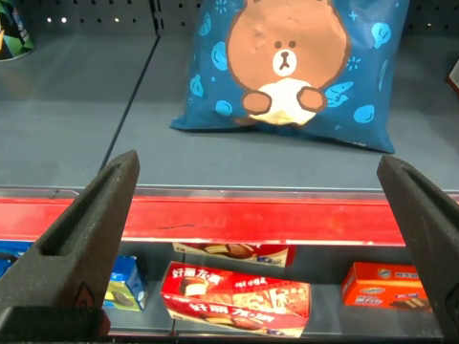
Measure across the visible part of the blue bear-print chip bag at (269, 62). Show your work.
Actual size ≈ 16.3 cm
Edges: (193, 54), (392, 75)
Size in pixels = √((392 − 193)² + (75 − 54)²) = 200 px
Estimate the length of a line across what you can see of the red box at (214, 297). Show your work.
Actual size ≈ 25.3 cm
Edges: (161, 288), (309, 313)
Size in pixels = √((309 − 161)² + (313 − 288)²) = 150 px
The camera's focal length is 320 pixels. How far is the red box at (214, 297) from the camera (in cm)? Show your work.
Distance from the camera = focal length × actual size ÷ size in pixels = 320 × 25.3 ÷ 150 = 54.0 cm
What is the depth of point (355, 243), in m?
0.281
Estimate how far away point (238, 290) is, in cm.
53.3
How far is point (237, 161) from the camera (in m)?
0.293
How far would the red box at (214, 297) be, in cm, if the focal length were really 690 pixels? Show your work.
Distance from the camera = focal length × actual size ÷ size in pixels = 690 × 25.3 ÷ 150 = 116.4 cm
